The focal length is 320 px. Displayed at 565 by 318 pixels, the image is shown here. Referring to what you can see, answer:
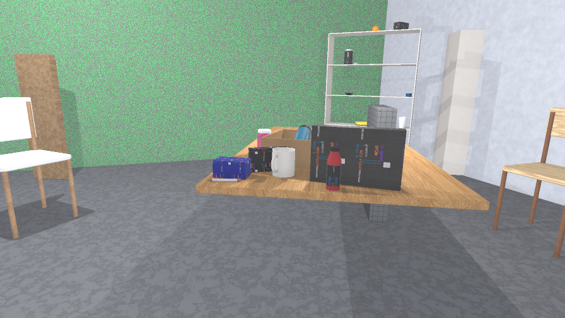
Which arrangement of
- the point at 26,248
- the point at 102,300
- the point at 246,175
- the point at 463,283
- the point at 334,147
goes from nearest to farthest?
the point at 334,147, the point at 246,175, the point at 102,300, the point at 463,283, the point at 26,248

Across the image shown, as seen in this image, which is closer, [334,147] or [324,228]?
[334,147]

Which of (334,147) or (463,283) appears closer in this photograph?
(334,147)

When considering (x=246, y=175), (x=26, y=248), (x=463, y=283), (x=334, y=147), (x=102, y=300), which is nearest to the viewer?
(x=334, y=147)

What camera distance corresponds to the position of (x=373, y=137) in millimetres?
1035

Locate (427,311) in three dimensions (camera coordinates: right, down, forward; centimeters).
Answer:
(64.2, 67.3, 139.7)

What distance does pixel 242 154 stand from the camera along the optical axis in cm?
155.4

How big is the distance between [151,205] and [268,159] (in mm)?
1704

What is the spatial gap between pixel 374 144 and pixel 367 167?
0.080m

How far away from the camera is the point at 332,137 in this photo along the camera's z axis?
42.40 inches

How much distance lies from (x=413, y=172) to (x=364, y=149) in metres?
0.357

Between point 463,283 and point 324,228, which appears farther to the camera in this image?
point 324,228

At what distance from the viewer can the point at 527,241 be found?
2.067 metres

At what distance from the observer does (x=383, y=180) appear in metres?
1.053

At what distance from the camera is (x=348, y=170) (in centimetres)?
108.3

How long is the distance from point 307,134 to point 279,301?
2.523ft

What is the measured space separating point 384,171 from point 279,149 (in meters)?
0.405

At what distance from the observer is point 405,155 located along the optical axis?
1608mm

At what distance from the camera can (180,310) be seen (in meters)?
1.377

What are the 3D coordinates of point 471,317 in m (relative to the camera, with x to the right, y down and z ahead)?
(0.816, 0.683, 1.366)

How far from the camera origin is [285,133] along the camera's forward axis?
5.257 ft

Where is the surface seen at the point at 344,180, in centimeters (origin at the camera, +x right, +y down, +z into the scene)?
(21.5, 7.3, 109.4)

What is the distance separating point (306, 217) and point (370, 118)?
913 millimetres
